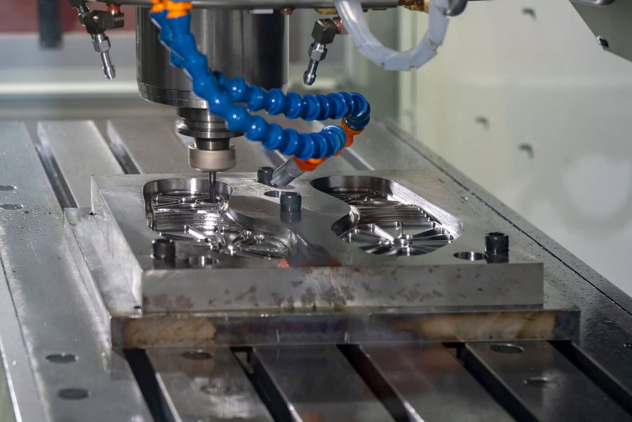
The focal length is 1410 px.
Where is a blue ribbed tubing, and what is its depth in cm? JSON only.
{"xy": [262, 99], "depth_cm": 110.2}
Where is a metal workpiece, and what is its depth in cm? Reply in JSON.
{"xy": [290, 279], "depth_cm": 110.0}
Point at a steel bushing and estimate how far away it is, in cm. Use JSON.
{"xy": [212, 159], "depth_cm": 120.4}
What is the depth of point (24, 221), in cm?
136.0
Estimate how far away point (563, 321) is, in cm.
112.8
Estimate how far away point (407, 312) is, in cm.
110.6
